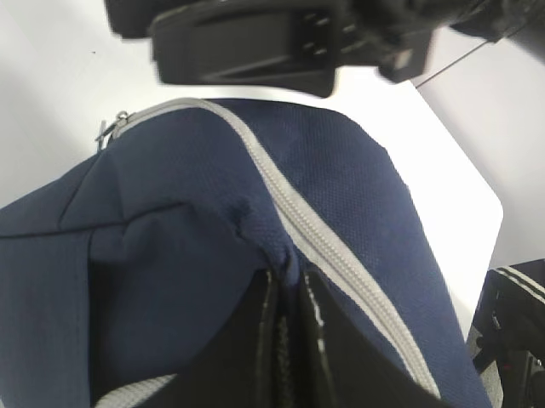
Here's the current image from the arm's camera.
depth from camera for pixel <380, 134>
60.2 cm
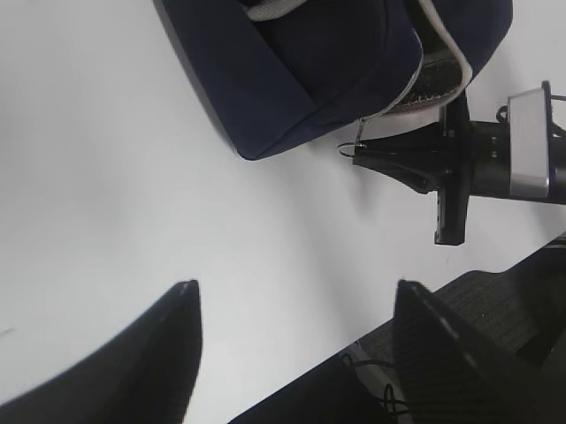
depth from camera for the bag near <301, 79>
29.9 cm
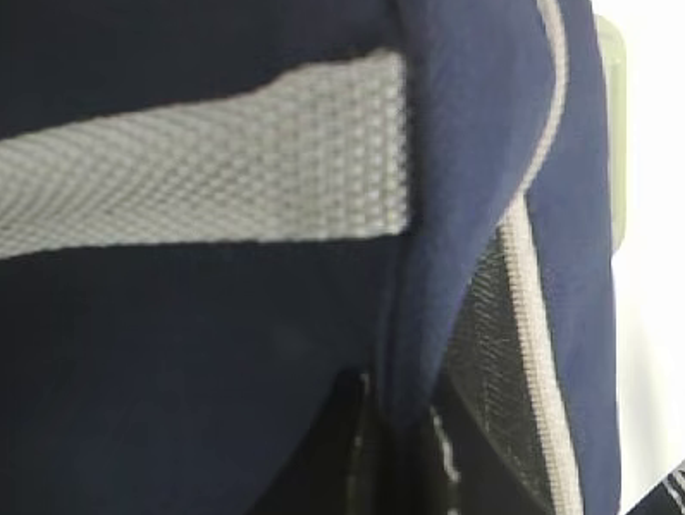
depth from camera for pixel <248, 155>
9.0 cm
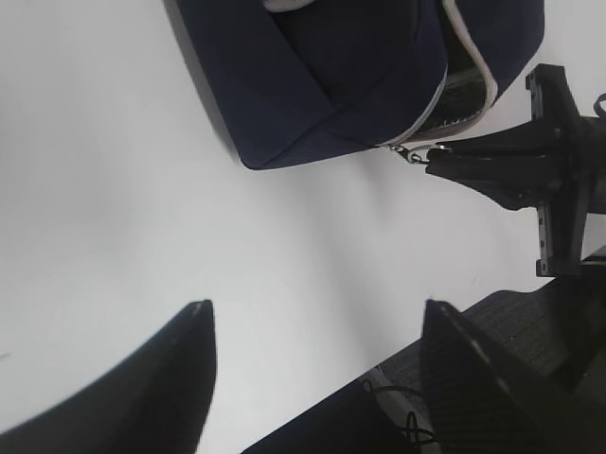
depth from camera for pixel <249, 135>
37.2 cm
